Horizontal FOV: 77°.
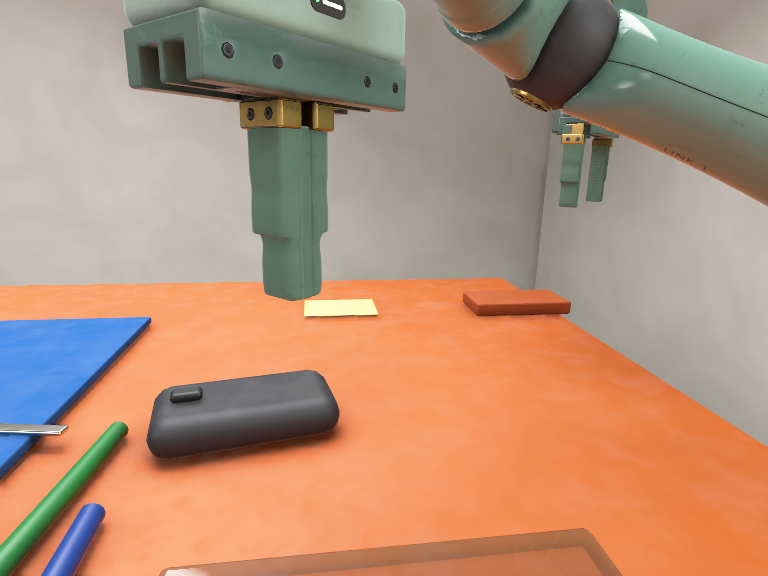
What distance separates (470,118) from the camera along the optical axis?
7.896ft

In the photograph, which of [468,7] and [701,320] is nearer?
[468,7]

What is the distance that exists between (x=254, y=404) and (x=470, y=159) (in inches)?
86.95

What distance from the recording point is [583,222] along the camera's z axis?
212.8 cm

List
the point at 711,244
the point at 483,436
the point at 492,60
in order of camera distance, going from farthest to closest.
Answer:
the point at 711,244
the point at 483,436
the point at 492,60

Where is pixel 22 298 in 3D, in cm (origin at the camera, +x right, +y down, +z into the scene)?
(-68.7, 2.0, 92.1)

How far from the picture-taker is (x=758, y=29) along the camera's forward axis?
1283mm

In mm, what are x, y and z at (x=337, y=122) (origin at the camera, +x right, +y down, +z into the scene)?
(-223, -793, 2322)

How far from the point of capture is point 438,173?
245.5 centimetres

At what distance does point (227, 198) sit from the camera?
2.340 m

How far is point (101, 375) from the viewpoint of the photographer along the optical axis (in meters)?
0.610

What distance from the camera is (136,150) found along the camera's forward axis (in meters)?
2.229

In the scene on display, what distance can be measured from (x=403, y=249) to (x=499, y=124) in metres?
0.790

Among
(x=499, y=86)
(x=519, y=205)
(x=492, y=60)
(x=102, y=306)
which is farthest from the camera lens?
(x=519, y=205)

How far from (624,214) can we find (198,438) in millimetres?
1828

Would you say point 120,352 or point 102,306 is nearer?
point 120,352

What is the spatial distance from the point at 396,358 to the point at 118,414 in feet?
1.130

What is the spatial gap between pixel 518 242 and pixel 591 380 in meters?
2.073

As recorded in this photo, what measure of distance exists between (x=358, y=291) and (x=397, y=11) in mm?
814

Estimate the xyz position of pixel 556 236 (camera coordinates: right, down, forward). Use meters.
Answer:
(0.843, -0.252, 2.366)

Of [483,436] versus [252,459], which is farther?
[483,436]

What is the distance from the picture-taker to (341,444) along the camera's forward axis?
1.554ft

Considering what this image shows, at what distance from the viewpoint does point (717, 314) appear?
143.0cm
